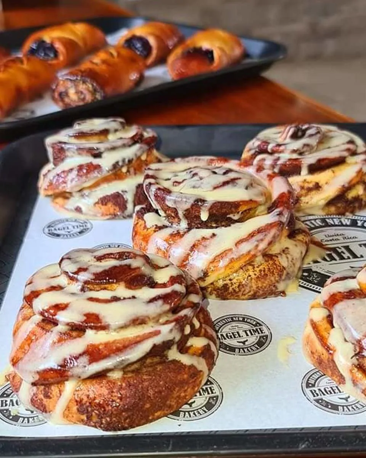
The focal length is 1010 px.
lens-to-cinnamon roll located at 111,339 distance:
52.7 centimetres
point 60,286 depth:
55.3 centimetres
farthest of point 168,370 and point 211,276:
Point 211,276
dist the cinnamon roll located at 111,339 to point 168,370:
3.7 centimetres
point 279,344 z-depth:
58.7 centimetres
